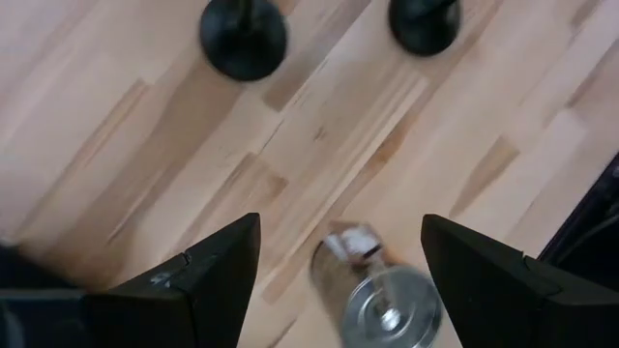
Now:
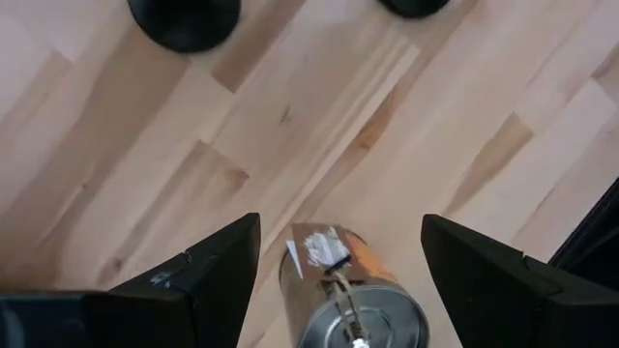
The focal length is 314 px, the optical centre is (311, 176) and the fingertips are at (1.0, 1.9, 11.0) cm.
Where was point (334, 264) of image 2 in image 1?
[366, 253]
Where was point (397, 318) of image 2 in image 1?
[417, 297]
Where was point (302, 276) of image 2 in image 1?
[347, 260]
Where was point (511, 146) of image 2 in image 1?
[501, 161]
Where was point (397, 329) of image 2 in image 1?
[418, 306]
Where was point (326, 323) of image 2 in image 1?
[361, 300]
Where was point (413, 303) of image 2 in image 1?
[430, 285]
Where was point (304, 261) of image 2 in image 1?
[346, 249]
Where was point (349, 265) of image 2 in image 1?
[381, 251]
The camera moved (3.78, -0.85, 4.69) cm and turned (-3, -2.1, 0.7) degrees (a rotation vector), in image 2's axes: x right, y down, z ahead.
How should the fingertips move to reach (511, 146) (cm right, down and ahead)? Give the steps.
Same point in image 1: (501, 161)
Lens distortion: small
Without the rotation = (501, 161) rotated by (3, 2.1, -0.7) degrees = (518, 141)
Disparity in x = 518 - 511 = 7 px, too small to triangulate
Depth ~ 29.7 cm
Right of the camera ~ 19.1 cm
Down from the camera ~ -2.9 cm
From the fingertips = (right, down, depth) - fingertips = (19.1, -2.9, 29.7) - (1.0, 1.9, 11.0) = (18.1, -4.8, 18.7) cm
If I closed now, would that point be between the fingertips? no
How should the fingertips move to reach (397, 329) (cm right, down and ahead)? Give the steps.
Same point in image 1: (418, 306)
Lens distortion: small
Without the rotation = (418, 306) rotated by (3, 2.1, -0.7) degrees = (430, 287)
Disparity in y = 287 - 329 = -42 px
Pixels from centre = 287 - 176 = 111 px
Depth = (focal length * move down - pixels from centre * move ahead) / disparity = (314 * (-0.85) - 111 * 4.69) / (-42) = (-266.9 - 520.59) / (-42) = -787.49 / (-42) = 18.7 cm
Right of the camera = (x - centre x) * depth / focal length = (397 - 311) * 18.7 / 314 = 5.1 cm
Down from the camera = (y - centre y) * depth / focal length = (329 - 176) * 18.7 / 314 = 9.1 cm
From the fingertips = (right, down, depth) - fingertips = (5.1, 9.1, 18.7) - (1.0, 1.9, 11.0) = (4.1, 7.2, 7.7) cm
If I closed now, would that point be between the fingertips? no
